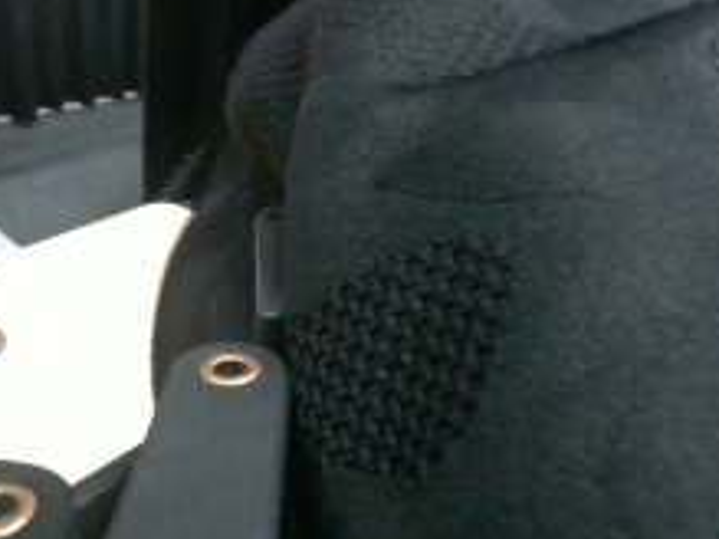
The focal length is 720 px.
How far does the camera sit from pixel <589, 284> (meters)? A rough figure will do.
0.06 meters

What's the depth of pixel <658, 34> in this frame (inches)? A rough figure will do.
3 inches

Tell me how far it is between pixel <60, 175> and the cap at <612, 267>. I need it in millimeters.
2147 millimeters

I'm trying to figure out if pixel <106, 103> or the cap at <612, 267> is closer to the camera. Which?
the cap at <612, 267>

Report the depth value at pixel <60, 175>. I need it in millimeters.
1994 millimeters

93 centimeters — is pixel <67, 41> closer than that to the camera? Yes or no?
no

